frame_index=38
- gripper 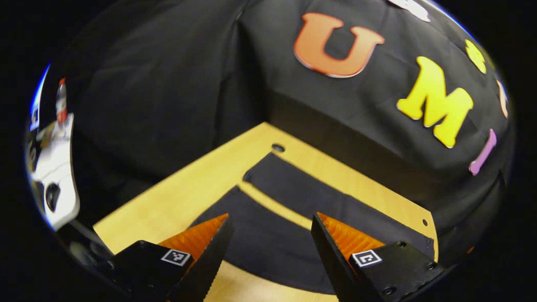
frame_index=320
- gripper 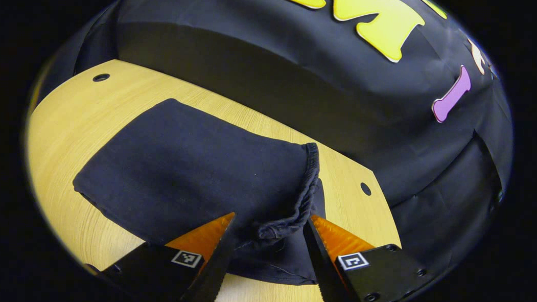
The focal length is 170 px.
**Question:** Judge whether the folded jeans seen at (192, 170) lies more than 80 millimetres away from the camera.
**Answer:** yes

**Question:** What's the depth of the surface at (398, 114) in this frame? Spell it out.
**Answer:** three hundred sixty-one millimetres

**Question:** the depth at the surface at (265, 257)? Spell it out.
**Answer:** one hundred twenty-eight millimetres

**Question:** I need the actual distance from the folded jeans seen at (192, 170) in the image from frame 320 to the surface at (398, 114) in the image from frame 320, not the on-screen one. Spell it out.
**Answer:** five hundred twenty-eight millimetres

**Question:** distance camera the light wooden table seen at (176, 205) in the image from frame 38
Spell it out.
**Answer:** two hundred seventy-one millimetres

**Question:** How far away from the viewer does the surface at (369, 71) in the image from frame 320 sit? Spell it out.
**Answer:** two hundred ninety millimetres

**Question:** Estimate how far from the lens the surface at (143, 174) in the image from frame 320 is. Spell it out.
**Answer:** one hundred thirty-five millimetres

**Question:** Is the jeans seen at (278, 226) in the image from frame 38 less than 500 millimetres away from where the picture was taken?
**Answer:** yes

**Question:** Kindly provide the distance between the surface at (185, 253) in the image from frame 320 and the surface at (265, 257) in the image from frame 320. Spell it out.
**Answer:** ninety-three millimetres

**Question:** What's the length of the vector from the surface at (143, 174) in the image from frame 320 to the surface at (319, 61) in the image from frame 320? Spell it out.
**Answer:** three hundred eighty-four millimetres

